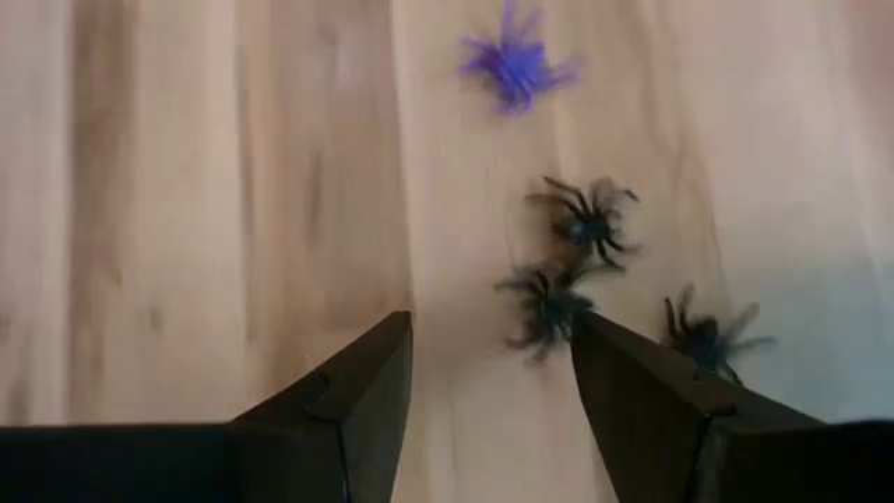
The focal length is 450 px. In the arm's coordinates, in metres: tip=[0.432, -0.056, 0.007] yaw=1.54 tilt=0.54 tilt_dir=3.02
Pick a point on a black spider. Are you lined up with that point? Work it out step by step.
Black spider: pixel (584, 229)
Going straight down, the gripper lands at: (492, 328)
Gap right in the picture: about 0.025 m
Gap up in the picture: about 0.027 m
Picture right, in the arm's axes = (cos(yaw), sin(yaw)) = (cos(1.54), sin(1.54)) = (0.031, 1.000)
Picture up, in the arm's axes = (-sin(yaw), cos(yaw)) = (-1.000, 0.031)
Move = gap right * picture right + gap up * picture up = 0.025 * (0.031, 1.000) + 0.027 * (-1.000, 0.031) = (-0.026, 0.026) m
Goal = tip + move = (0.432, -0.056) + (-0.026, 0.026) = (0.406, -0.030) m
Length of the move = sqrt((-0.026)^2 + 0.026^2) = 0.037 m
Lined up (within 0.02 m)? 0.037 >= 0.02, so no
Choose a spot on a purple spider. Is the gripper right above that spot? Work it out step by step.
Purple spider: pixel (513, 63)
Going straight down, the gripper lands at: (492, 328)
Gap right in the picture: about 0.006 m
Gap up in the picture: about 0.075 m
Picture right, in the arm's axes = (cos(yaw), sin(yaw)) = (cos(1.54), sin(1.54)) = (0.031, 1.000)
Picture up, in the arm's axes = (-sin(yaw), cos(yaw)) = (-1.000, 0.031)
Move = gap right * picture right + gap up * picture up = 0.006 * (0.031, 1.000) + 0.075 * (-1.000, 0.031) = (-0.075, 0.008) m
Goal = tip + move = (0.432, -0.056) + (-0.075, 0.008) = (0.357, -0.048) m
Length of the move = sqrt((-0.075)^2 + 0.008^2) = 0.075 m
Lined up (within 0.02 m)? 0.075 >= 0.02, so no
